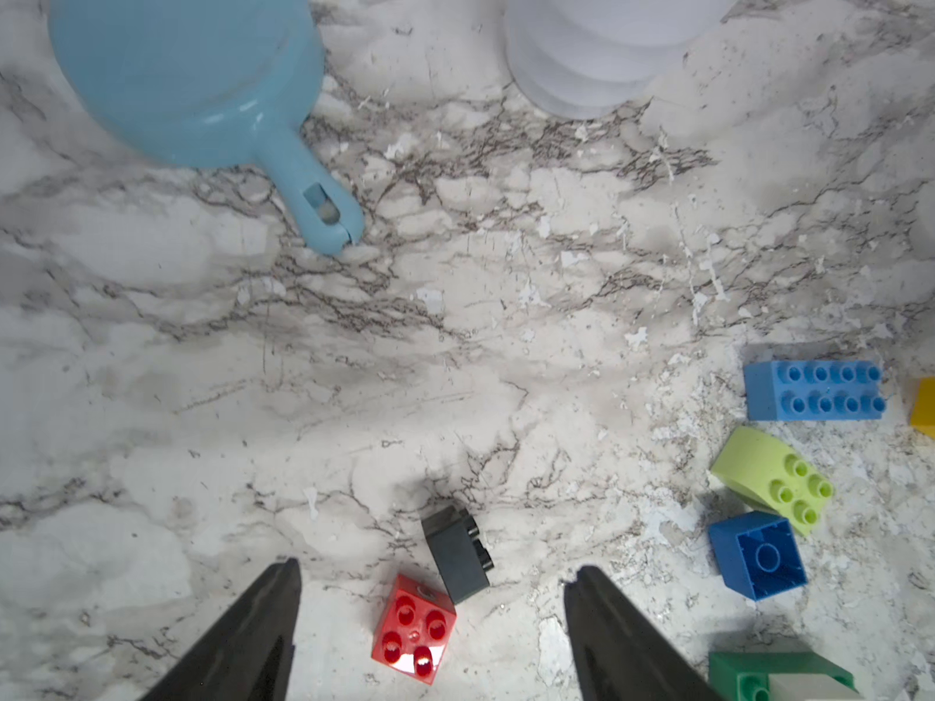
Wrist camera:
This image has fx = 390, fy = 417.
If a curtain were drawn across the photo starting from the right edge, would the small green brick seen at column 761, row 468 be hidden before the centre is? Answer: yes
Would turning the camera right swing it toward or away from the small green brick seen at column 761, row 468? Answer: toward
